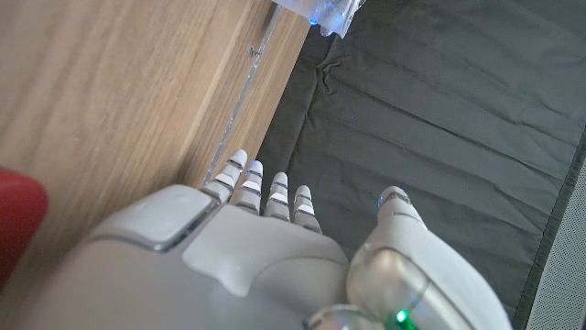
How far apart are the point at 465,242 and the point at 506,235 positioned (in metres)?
0.119

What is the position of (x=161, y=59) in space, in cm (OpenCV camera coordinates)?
(-8.3, -6.5, 12.6)

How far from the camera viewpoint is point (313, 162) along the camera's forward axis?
21.33 inches

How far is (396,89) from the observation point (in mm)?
551

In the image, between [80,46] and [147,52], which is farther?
[147,52]

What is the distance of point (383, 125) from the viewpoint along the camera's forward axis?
54.9 centimetres

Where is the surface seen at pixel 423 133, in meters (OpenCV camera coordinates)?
(0.344, -0.097, 0.552)

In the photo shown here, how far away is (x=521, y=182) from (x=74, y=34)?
0.858m

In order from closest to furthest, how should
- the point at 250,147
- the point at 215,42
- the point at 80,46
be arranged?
1. the point at 80,46
2. the point at 215,42
3. the point at 250,147

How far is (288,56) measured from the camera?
0.447 metres

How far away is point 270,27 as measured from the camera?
277mm

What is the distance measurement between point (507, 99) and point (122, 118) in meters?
0.825

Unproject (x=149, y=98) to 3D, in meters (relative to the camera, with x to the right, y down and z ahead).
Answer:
(-0.093, -0.043, 0.129)

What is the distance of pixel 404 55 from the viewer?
55.2cm

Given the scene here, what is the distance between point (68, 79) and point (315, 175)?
0.482 meters

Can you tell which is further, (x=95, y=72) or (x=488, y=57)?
(x=488, y=57)

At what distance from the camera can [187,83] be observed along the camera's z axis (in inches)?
6.21

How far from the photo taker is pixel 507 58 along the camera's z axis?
1.829 feet

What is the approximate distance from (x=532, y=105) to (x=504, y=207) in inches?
10.62

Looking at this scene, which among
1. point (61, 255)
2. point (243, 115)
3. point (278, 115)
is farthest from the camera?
point (278, 115)

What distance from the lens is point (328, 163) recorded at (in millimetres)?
543

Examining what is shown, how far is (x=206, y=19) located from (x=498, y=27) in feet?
2.575
